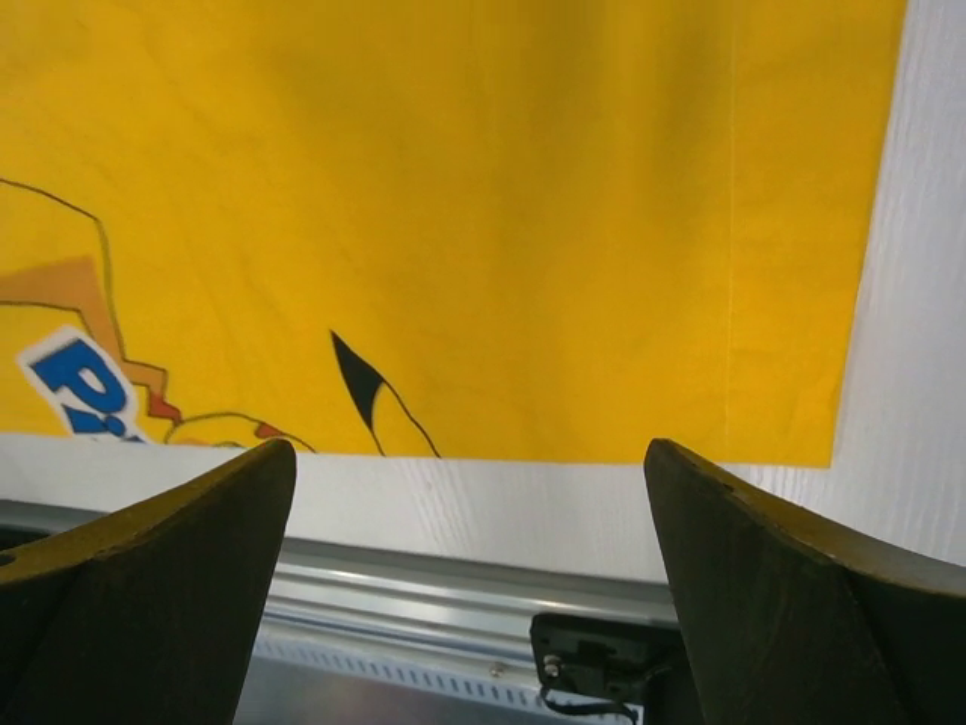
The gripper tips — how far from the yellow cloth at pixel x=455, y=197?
Estimated at 0.116 m.
